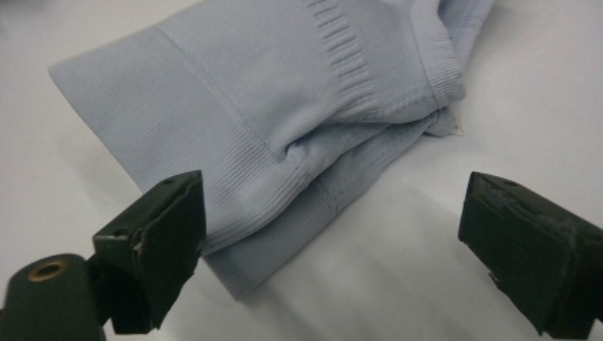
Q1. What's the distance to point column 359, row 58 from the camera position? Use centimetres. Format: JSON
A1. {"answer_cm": 13.0}

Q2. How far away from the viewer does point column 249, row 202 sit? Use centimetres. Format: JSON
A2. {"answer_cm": 12.1}

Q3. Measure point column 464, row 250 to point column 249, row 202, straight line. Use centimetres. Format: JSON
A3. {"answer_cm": 9.0}

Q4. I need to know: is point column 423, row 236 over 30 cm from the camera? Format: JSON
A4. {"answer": false}

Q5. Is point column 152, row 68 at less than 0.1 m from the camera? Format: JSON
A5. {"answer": false}

